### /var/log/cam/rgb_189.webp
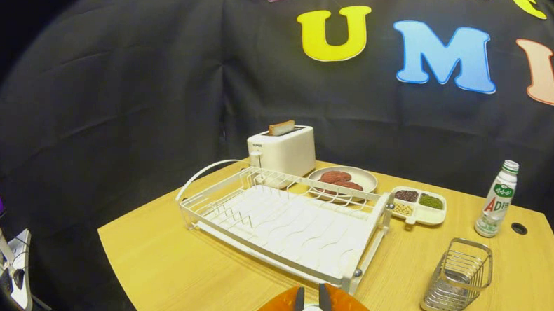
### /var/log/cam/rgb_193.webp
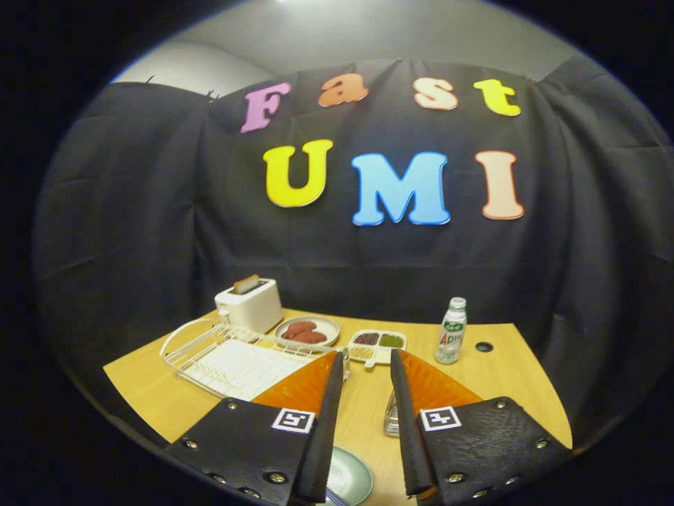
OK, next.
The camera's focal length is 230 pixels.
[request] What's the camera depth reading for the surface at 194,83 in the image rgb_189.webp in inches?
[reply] 39.3
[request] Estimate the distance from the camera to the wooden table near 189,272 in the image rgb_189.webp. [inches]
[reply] 13.9
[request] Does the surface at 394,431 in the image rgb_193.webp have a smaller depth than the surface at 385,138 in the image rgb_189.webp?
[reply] Yes.
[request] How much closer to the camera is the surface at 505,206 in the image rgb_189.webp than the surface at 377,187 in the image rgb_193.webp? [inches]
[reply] 19.6
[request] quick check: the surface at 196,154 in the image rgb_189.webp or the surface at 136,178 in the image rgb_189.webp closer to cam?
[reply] surface at 136,178 in the image rgb_189.webp
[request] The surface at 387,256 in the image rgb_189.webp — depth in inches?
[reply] 13.6
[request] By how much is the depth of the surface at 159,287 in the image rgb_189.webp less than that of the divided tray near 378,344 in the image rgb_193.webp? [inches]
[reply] 11.1
